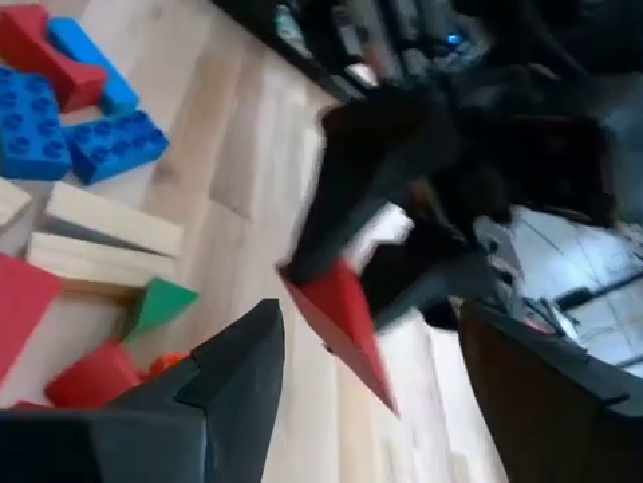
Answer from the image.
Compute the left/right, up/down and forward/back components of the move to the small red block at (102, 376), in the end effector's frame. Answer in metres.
It's 0.121 metres left, 0.074 metres down and 0.073 metres forward.
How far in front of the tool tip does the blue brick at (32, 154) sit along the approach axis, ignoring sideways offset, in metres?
Around 0.141 metres forward.
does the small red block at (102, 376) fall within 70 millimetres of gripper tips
Nope.
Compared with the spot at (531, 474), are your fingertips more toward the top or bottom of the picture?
The fingertips are closer to the top edge than the spot at (531, 474).
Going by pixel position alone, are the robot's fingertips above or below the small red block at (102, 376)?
The robot's fingertips appear above the small red block at (102, 376) in the image.
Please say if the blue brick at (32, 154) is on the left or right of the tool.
Left, as far as I can tell.
